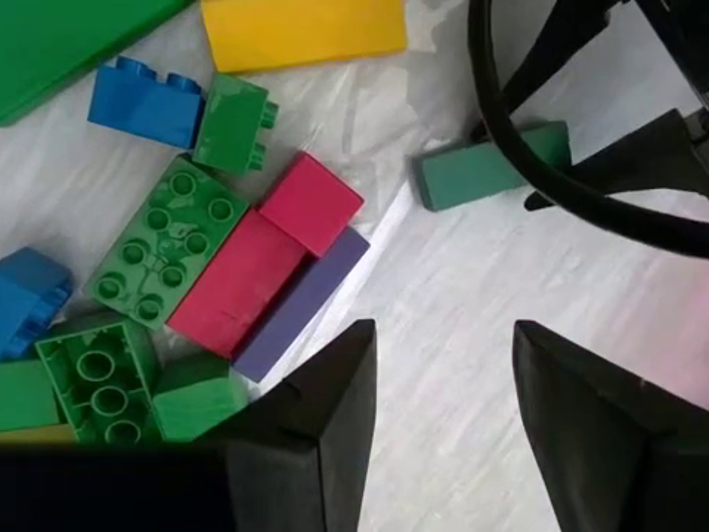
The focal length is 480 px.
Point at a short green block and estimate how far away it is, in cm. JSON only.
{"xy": [160, 256], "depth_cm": 18.3}
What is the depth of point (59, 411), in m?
0.190
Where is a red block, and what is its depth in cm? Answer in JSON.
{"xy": [257, 259], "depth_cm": 19.5}
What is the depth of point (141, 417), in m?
0.193
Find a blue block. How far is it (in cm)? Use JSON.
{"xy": [18, 293], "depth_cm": 16.2}
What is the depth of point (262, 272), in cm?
19.7
